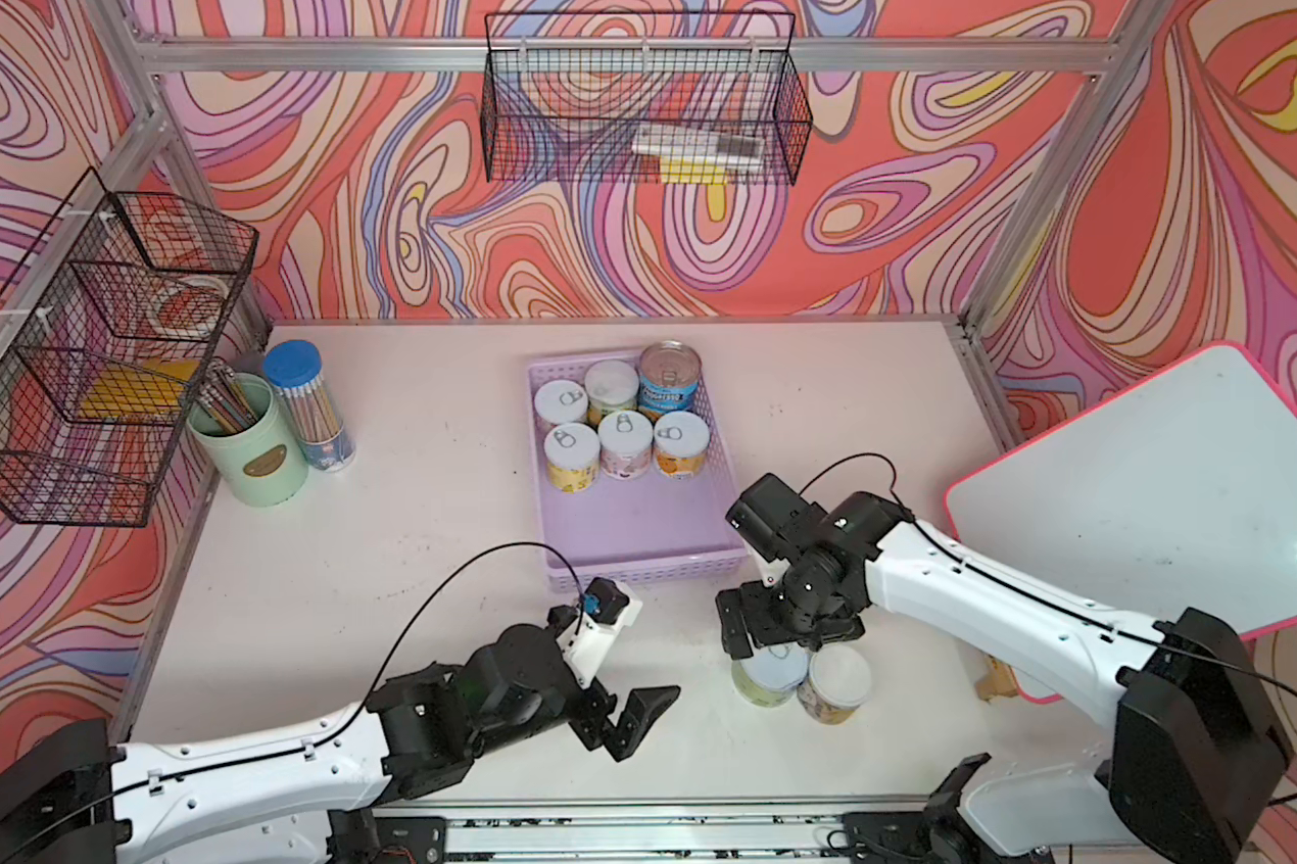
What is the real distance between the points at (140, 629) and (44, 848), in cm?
58.8
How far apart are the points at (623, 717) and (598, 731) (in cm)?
2.5
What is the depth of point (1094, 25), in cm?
90.1
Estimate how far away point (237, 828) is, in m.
0.49
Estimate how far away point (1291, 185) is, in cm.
70.7
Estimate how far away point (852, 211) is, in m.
1.12
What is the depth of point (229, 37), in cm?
90.1
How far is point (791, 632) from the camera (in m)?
0.73
